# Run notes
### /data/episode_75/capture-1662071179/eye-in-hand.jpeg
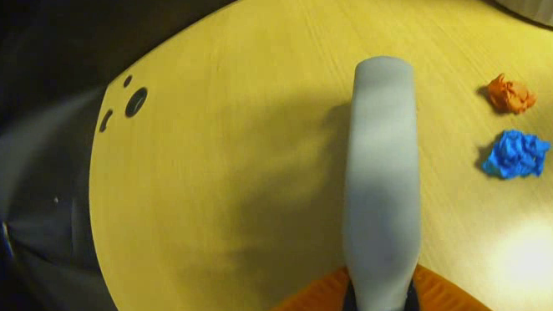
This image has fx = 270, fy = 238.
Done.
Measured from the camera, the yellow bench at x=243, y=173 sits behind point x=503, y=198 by 88 millimetres.
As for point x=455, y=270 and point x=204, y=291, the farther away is point x=204, y=291.
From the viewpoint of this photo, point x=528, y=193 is 112 millimetres away.
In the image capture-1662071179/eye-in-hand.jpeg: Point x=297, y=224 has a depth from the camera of 178 millimetres.
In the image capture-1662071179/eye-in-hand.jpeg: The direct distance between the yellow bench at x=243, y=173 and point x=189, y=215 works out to 70 millimetres.
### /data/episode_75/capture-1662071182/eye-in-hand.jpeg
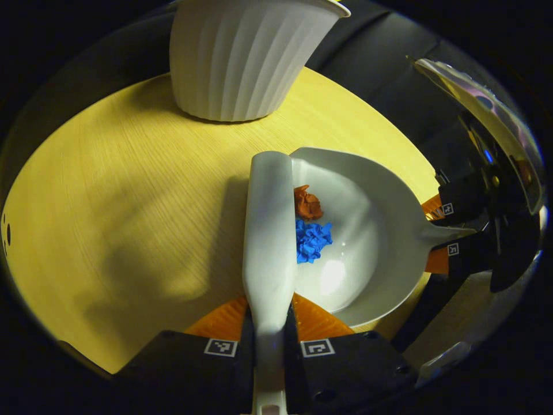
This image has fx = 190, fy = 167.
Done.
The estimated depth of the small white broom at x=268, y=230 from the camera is 111 millimetres.
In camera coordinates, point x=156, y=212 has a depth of 150 millimetres.
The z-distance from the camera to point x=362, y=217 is 175 millimetres.
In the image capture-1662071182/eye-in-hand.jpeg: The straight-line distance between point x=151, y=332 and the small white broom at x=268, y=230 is 169 millimetres.
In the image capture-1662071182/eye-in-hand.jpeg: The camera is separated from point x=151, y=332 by 108 millimetres.
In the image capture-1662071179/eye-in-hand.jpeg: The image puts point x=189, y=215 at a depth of 222 millimetres.
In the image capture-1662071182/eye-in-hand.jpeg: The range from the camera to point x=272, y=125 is 219 millimetres.
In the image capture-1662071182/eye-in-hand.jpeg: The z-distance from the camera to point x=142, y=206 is 146 millimetres.
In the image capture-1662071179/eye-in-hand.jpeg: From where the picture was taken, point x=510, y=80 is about 135 millimetres away.
